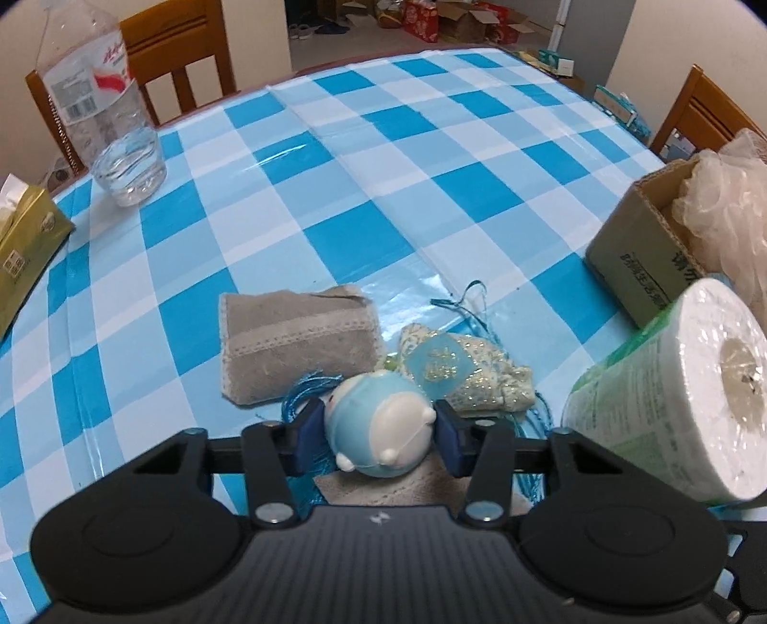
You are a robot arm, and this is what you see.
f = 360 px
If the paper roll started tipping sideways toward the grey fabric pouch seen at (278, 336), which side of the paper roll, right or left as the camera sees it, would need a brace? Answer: Left
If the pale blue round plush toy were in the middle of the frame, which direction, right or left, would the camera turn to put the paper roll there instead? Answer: Right
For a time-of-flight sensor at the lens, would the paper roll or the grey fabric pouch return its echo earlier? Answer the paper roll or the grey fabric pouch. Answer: The paper roll
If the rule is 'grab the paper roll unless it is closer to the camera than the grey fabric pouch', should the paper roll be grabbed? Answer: No
